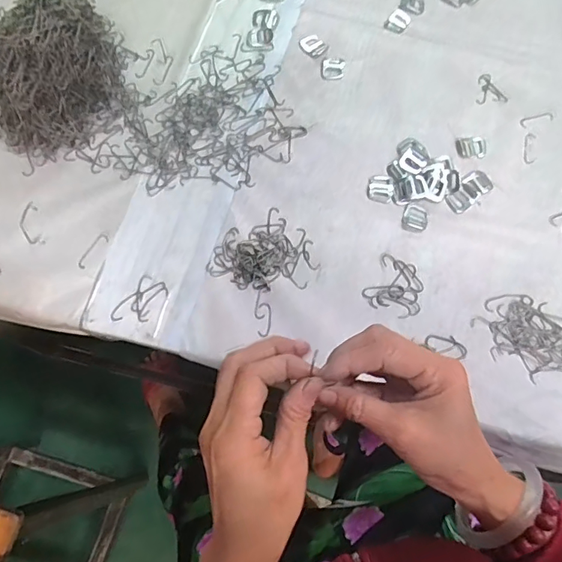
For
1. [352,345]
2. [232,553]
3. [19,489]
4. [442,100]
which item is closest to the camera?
[232,553]

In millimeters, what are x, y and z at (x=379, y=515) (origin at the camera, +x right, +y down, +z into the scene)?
(104, 248, 494)

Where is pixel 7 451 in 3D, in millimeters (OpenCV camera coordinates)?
(-601, 375, 1027)

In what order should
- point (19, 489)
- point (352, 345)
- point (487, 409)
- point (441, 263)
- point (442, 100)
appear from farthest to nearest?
point (19, 489), point (442, 100), point (441, 263), point (487, 409), point (352, 345)

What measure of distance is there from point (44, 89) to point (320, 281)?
334mm

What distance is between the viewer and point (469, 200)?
20.27 inches

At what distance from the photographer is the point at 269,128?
0.538 m

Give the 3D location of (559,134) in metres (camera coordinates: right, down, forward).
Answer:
(0.327, -0.172, 0.549)

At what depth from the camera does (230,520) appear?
0.253m

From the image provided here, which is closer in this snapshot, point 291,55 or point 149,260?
point 149,260

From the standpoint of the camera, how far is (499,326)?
1.542ft

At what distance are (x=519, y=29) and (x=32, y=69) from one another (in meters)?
0.581

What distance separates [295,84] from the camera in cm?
56.1

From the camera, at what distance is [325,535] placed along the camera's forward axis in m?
0.508

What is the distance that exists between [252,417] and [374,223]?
305 mm

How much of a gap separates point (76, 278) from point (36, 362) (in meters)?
0.817

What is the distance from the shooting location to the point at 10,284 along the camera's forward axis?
1.532 ft

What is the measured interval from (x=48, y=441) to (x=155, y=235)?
94.0 centimetres

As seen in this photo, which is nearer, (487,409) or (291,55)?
(487,409)

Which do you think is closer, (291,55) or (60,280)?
(60,280)

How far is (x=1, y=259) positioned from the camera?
1.560 ft

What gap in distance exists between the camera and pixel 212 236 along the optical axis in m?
0.491

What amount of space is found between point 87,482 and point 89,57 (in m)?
0.878
